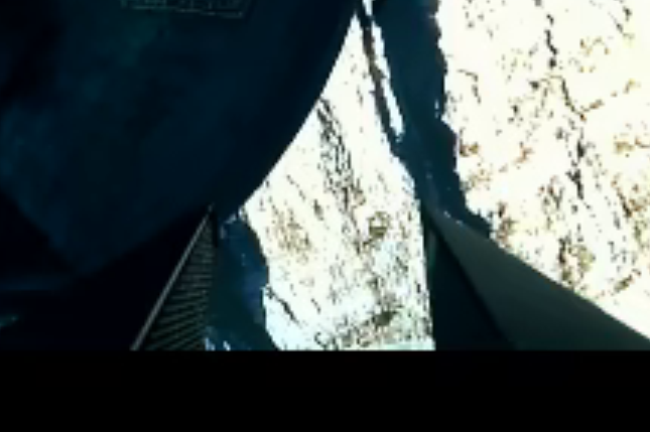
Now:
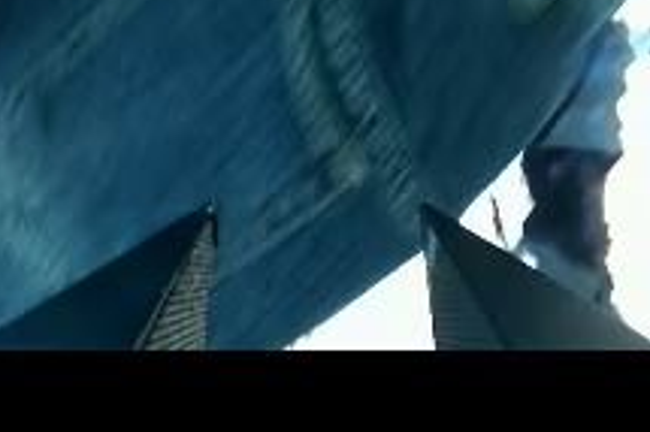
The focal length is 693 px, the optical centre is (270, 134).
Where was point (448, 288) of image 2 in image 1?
on the gripper
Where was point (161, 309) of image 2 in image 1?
on the gripper
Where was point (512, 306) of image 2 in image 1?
on the gripper
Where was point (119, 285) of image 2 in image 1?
on the gripper
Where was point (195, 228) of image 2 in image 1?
on the gripper
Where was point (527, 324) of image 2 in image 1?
on the gripper
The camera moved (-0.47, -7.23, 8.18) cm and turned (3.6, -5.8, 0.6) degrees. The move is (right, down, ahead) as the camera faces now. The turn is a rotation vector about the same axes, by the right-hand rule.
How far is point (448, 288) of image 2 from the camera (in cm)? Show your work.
In image 1: it moves with the camera, so can't triangulate
Depth by eye ~ 16.0 cm
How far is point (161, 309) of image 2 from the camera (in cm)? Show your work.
In image 1: it moves with the camera, so can't triangulate
Depth by eye ~ 13.6 cm
